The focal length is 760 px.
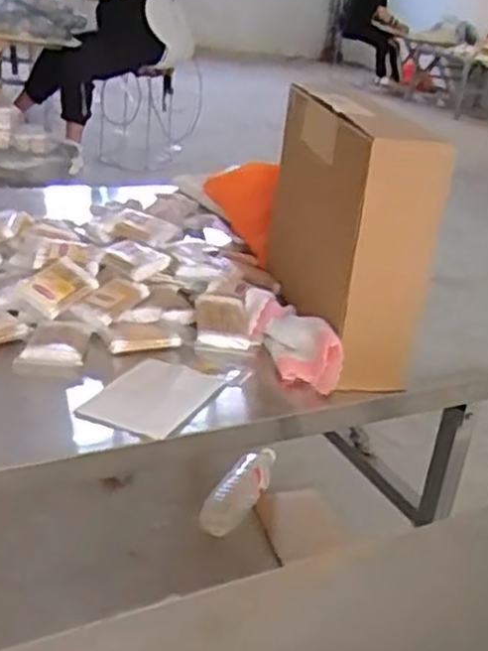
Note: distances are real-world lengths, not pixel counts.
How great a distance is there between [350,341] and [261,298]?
0.15m

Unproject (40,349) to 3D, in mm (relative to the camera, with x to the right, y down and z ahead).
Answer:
(-202, 25, 771)

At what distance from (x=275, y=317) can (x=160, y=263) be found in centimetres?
15.2

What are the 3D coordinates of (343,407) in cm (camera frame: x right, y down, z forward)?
(10.2, 8.4, 76.7)

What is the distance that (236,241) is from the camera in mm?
1166

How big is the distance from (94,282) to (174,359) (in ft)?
0.46

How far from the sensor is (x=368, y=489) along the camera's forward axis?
136.3 centimetres

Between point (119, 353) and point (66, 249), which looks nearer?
point (119, 353)

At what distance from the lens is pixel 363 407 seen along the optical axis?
79.2cm

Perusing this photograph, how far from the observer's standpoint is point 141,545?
49.06 inches

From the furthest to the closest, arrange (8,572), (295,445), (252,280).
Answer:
1. (295,445)
2. (8,572)
3. (252,280)

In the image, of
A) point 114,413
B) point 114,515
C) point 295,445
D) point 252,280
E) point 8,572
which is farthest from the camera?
point 295,445

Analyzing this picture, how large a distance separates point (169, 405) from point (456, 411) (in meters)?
0.37

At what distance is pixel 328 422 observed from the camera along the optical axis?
801 mm

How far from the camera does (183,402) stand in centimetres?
70.9

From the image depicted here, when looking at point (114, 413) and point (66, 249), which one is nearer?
point (114, 413)

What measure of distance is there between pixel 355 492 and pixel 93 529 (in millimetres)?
468

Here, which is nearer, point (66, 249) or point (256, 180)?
point (66, 249)

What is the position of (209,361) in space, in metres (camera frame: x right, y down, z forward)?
(-0.036, 0.039, 0.820)

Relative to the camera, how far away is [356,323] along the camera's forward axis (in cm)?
74.5

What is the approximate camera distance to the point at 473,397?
2.802 ft

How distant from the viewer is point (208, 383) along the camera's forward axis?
0.75 metres

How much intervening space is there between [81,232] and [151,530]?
557mm
